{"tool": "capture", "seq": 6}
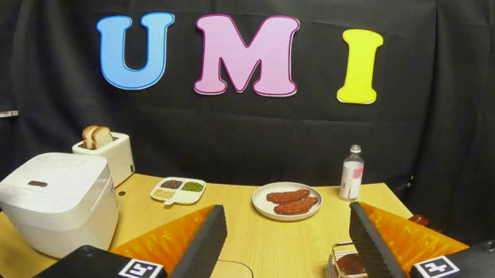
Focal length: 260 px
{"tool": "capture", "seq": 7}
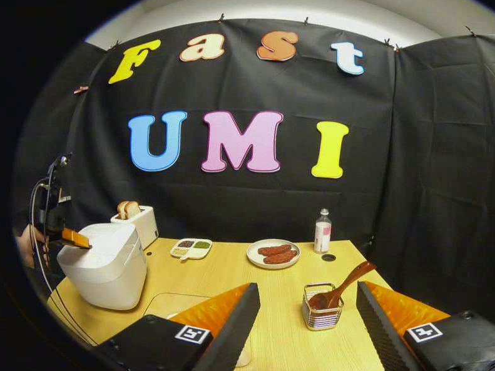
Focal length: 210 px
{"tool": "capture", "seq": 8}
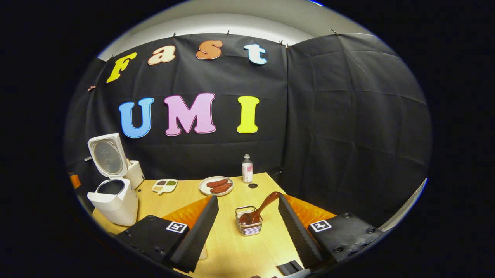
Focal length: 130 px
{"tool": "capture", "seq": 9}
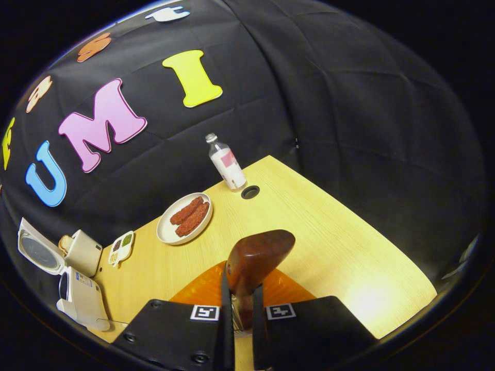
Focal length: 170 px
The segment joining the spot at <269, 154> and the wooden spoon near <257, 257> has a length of 74.7 cm.
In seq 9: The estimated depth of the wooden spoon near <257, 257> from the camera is 7.4 cm.
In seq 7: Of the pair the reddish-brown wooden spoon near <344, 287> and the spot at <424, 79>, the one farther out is the spot at <424, 79>.
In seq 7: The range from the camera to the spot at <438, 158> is 58.1 cm.
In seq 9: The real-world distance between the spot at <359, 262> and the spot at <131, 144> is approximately 75.0 cm.
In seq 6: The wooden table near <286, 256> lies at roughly 50.5 cm from the camera.
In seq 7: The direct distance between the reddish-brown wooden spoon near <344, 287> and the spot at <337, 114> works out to 89.3 cm.
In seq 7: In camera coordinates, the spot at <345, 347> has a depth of 24.5 cm.
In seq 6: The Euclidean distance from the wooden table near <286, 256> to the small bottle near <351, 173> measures 33.9 cm.
